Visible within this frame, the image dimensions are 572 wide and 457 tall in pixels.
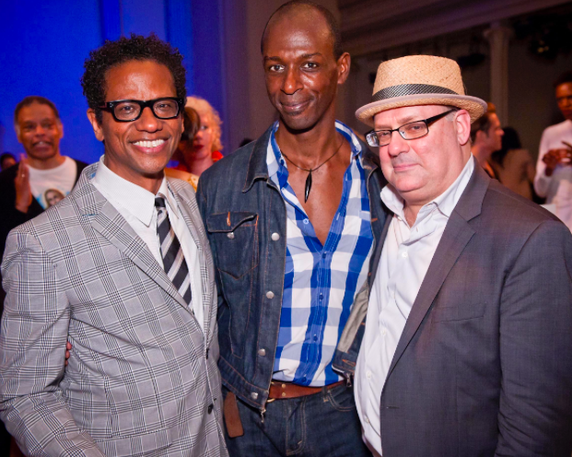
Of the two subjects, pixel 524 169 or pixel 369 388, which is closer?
pixel 369 388

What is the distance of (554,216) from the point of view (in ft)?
4.43

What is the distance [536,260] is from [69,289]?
1314mm

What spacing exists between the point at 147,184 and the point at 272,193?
54cm

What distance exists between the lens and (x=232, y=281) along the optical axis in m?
2.02

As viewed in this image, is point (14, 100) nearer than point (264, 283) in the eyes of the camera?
No

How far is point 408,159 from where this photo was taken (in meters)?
1.53

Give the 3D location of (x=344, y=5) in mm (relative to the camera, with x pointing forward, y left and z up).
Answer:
(5588, -673, 2589)

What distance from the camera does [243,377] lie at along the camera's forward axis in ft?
6.42

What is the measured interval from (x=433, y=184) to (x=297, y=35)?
0.91 metres

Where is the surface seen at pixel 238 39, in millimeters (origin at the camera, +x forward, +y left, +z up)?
(4702, 467, 1844)

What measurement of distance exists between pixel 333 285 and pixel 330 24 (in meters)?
1.11

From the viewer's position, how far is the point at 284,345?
1.95m

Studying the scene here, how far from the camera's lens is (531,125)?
630cm

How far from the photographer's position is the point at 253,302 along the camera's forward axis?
6.46 ft

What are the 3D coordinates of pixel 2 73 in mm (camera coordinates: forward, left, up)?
(4056, 2379, 1301)

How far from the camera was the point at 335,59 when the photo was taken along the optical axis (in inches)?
83.0

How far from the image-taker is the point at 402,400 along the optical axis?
147 cm

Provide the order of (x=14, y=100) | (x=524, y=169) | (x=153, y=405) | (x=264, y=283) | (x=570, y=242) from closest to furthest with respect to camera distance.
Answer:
1. (x=570, y=242)
2. (x=153, y=405)
3. (x=264, y=283)
4. (x=14, y=100)
5. (x=524, y=169)

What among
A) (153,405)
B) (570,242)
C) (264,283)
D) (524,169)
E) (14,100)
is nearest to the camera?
(570,242)

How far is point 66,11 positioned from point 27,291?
3.63 m

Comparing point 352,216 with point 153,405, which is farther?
point 352,216

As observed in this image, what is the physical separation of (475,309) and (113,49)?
1419 millimetres
